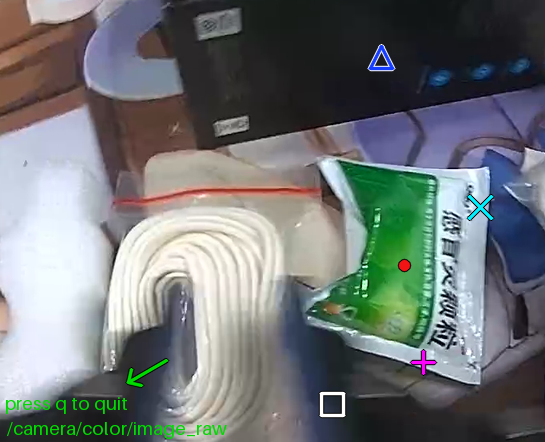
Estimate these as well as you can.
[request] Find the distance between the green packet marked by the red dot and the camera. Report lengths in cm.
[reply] 15.3 centimetres
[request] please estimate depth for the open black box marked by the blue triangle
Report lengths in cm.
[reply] 16.5 centimetres
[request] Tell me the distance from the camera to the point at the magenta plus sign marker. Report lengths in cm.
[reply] 14.8 centimetres
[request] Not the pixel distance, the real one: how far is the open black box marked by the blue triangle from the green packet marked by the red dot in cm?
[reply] 7.3 centimetres
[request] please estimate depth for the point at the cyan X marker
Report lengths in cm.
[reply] 16.5 centimetres
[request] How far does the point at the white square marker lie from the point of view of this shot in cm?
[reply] 8.6 centimetres
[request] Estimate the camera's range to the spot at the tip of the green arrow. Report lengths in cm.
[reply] 8.8 centimetres
